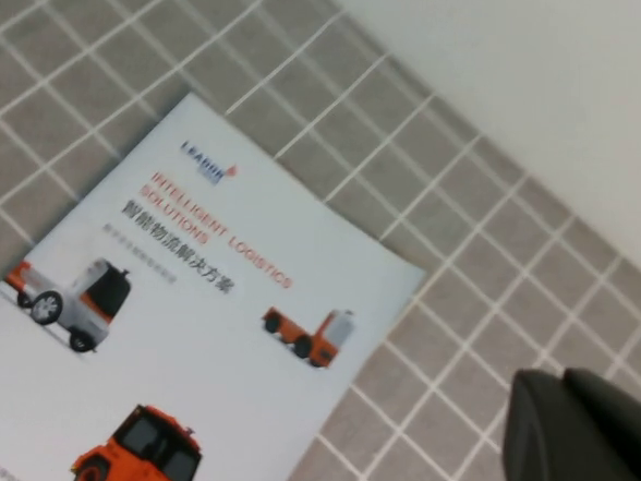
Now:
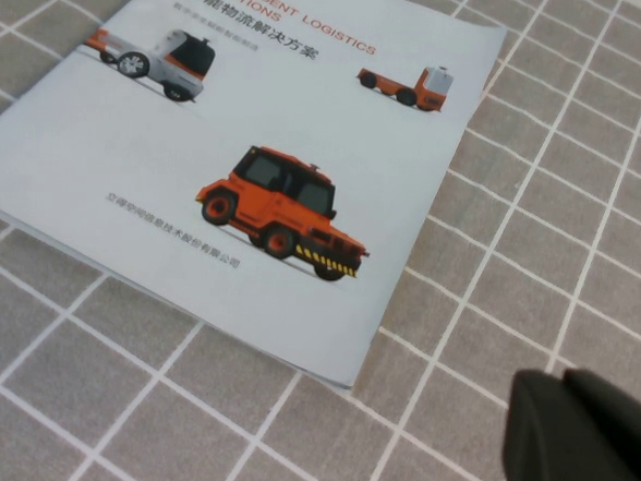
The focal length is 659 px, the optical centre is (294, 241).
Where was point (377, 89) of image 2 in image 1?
[278, 335]
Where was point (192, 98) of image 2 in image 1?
[94, 347]
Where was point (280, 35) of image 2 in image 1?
[201, 263]
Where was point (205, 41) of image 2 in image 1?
[124, 273]
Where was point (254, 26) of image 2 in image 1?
[178, 251]
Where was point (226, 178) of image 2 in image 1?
[104, 444]
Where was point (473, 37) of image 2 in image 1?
[392, 270]
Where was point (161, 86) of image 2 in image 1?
[68, 334]
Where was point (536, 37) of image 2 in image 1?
[461, 266]
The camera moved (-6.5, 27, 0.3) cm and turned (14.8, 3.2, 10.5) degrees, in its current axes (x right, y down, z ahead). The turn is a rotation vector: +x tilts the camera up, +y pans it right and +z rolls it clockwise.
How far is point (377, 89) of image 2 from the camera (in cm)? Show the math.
In image 1: (278, 335)
Lens distortion: small
With the camera's turn undone = (278, 335) rotated by (-14.8, -3.2, -10.5) degrees = (274, 524)
Disparity in y = 524 - 89 = 435 px
Pixels from centre = 524 - 241 = 283 px
Depth = (focal length · move down - pixels from centre · move ahead) / disparity = (659 · 27 - 283 · 0.3) / 435 = (17793 - 84.9) / 435 = 17708.1 / 435 = 40.7 cm
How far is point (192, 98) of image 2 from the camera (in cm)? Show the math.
In image 1: (94, 347)
Lens distortion: small
With the camera's turn undone = (94, 347) rotated by (-14.8, -3.2, -10.5) degrees = (75, 580)
Disparity in y = 580 - 98 = 482 px
Pixels from centre = 580 - 241 = 339 px
Depth = (focal length · move down - pixels from centre · move ahead) / disparity = (659 · 27 - 339 · 0.3) / 482 = (17793 - 101.7) / 482 = 17691.3 / 482 = 36.7 cm
